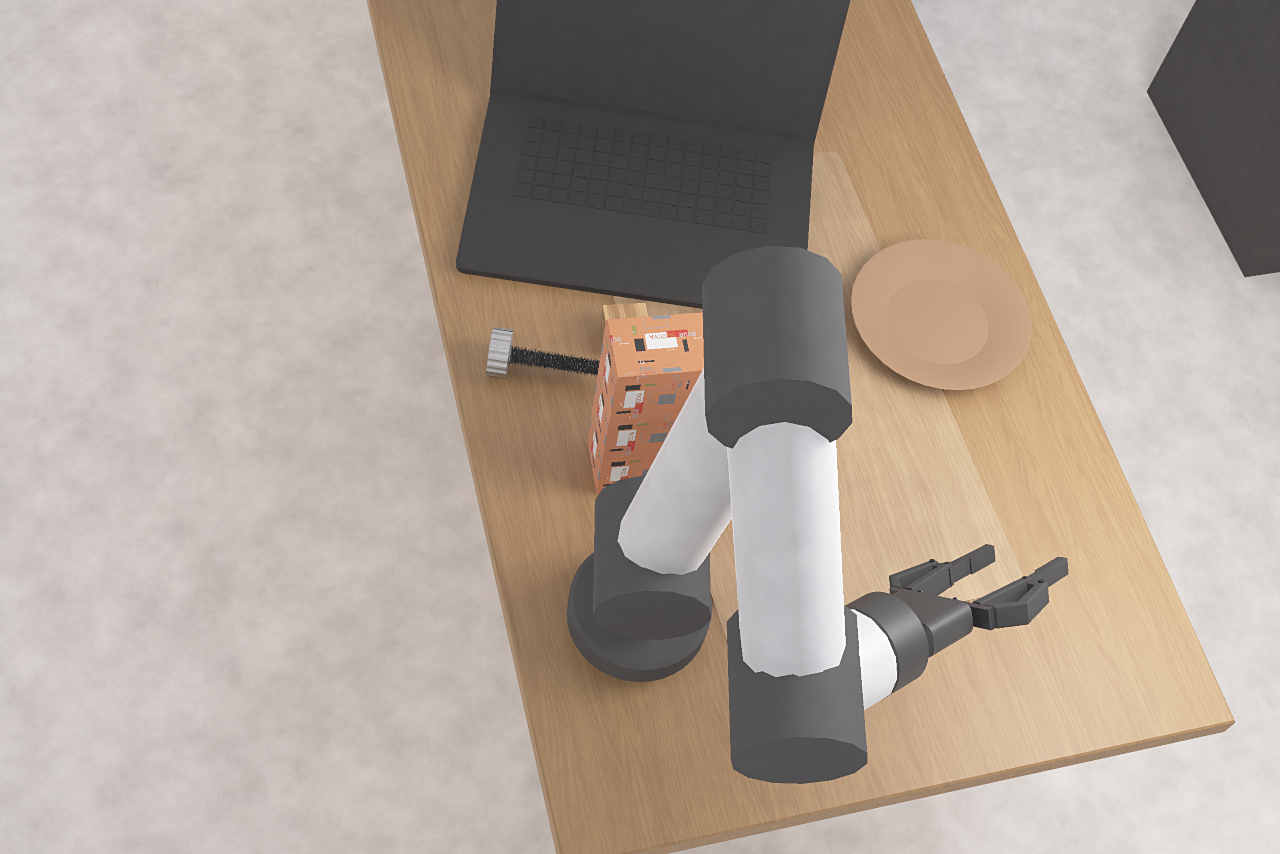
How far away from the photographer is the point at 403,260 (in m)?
2.372

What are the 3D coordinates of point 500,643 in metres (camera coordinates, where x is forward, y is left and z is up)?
(2.075, 0.180, -0.280)

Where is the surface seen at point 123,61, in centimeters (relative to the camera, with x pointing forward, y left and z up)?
(251.0, 80.7, 57.1)

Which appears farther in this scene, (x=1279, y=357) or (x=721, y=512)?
(x=1279, y=357)

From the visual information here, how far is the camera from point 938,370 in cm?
160.4

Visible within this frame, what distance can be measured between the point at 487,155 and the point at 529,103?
8.7 cm

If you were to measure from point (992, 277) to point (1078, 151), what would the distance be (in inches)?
42.12

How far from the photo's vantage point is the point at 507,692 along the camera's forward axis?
6.699 feet

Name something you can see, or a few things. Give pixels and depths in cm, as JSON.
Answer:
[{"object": "bolt", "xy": [510, 354], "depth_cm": 153.3}]

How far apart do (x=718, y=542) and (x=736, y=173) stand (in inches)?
17.12

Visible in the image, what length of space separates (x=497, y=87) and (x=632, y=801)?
784 millimetres

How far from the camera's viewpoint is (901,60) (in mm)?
1836

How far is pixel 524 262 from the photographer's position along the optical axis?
161.4 centimetres

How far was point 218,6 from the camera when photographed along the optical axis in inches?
102.02

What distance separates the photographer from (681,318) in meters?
1.365

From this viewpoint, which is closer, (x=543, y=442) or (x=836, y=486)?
(x=836, y=486)

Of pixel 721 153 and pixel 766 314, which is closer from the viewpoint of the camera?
pixel 766 314

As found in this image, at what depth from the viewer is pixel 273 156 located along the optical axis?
2.446 m
